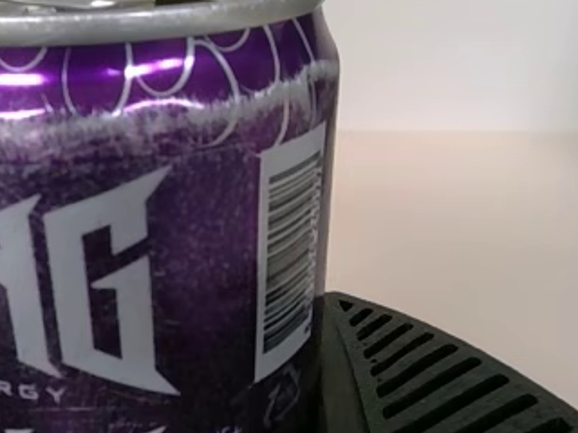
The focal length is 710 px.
Seen from the camera, the point at [571, 83] lies at a depth of 49 cm.
The distance from the camera to the point at [430, 233] is 44 cm.
The point at [208, 226] sits 7 cm from the camera.
Comparing the point at [382, 275] and the point at [465, 139], the smaller distance from the camera belongs to the point at [382, 275].
In this image, the depth of the point at [474, 403] is roughly 9 cm.
From where the picture was taken, the point at [457, 147] is about 50 cm away.
